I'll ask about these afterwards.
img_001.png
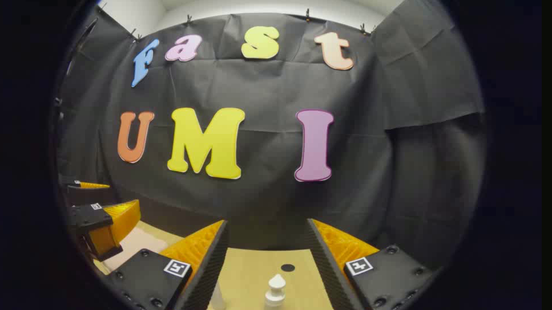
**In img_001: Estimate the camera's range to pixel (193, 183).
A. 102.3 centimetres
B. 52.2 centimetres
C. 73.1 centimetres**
C

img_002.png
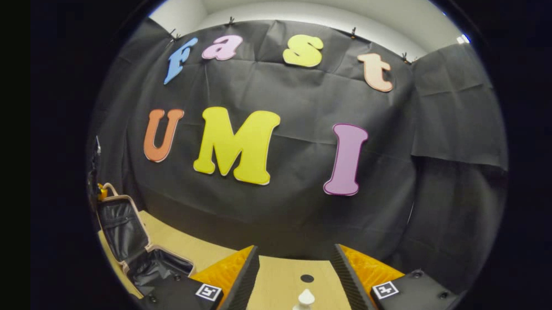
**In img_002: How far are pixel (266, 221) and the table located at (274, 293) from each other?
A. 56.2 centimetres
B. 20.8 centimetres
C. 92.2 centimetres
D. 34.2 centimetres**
D

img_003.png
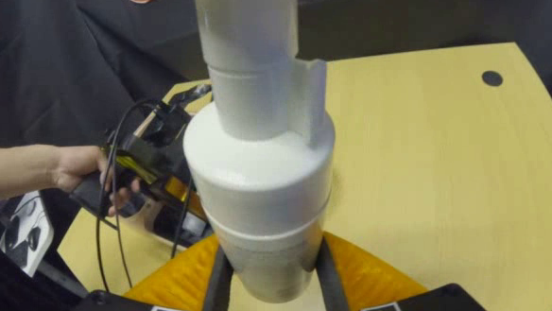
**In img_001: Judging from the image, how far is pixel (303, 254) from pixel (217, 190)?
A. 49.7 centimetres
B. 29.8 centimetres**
A

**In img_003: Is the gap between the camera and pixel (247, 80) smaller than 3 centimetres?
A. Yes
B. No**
B

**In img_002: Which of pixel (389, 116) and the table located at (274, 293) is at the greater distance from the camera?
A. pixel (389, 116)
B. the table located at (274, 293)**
A

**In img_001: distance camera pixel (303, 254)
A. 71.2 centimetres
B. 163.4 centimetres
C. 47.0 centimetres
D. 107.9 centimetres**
A

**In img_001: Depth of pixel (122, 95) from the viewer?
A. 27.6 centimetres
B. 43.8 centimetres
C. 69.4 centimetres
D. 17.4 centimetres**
C

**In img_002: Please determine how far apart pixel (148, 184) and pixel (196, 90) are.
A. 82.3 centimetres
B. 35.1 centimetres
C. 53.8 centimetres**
C

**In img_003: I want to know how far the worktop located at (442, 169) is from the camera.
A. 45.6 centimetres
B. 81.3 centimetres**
A

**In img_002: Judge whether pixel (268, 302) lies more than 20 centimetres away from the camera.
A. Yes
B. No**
A

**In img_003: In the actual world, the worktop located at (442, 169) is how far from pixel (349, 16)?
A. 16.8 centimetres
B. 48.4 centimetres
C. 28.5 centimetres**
B

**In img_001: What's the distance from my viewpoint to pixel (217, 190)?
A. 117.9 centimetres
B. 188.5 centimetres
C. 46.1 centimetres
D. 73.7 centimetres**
D

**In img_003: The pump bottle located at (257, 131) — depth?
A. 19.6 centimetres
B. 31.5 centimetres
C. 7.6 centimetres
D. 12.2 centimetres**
C

